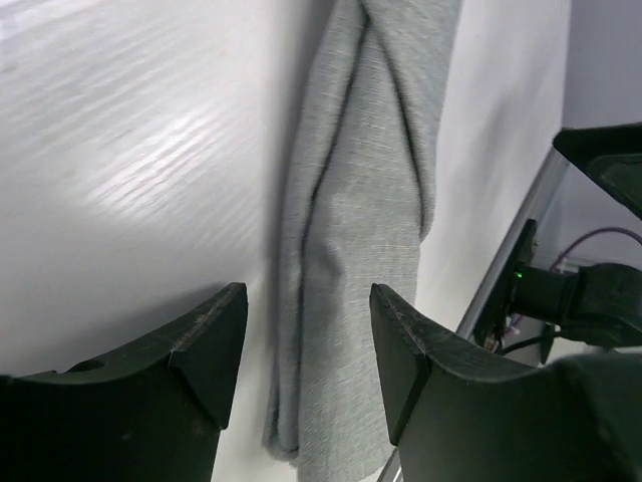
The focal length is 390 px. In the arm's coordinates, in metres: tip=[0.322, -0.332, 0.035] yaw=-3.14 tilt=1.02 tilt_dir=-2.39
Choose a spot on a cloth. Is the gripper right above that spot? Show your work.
Cloth: at (359, 191)
Where the gripper would land: (266, 276)
Offset right in the picture ≈ 0.029 m
Offset up in the picture ≈ 0.035 m
Picture right, in the arm's axes = (cos(yaw), sin(yaw)) = (cos(-3.14), sin(-3.14)) = (-1.000, -0.002)
Picture up, in the arm's axes = (-sin(yaw), cos(yaw)) = (0.002, -1.000)
Move = offset right × picture right + offset up × picture up = 0.029 × (-1.000, -0.002) + 0.035 × (0.002, -1.000) = (-0.029, -0.035) m
Goal = tip + move = (0.322, -0.332) + (-0.029, -0.035) = (0.293, -0.367) m
Length of the move = √((-0.029)² + (-0.035)²) = 0.045 m
Lined up (within 0.02 m)? 0.045 ≥ 0.02, so no
